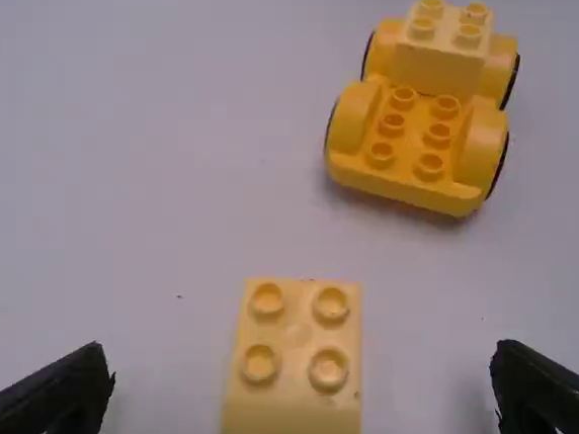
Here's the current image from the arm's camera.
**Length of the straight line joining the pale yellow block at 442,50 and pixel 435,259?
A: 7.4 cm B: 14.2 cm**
A: 7.4 cm

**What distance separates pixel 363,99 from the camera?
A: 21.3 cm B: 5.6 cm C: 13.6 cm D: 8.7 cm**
C: 13.6 cm

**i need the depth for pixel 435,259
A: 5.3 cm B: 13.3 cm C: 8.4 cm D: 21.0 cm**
B: 13.3 cm

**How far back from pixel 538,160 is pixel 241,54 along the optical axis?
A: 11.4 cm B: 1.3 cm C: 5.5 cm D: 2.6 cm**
C: 5.5 cm

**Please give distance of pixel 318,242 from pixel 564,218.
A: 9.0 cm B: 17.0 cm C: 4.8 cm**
A: 9.0 cm

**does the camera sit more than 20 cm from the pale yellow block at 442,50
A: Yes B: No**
B: No

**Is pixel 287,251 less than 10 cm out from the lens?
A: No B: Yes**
A: No

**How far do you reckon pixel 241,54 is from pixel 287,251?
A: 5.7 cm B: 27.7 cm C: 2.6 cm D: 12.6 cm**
D: 12.6 cm

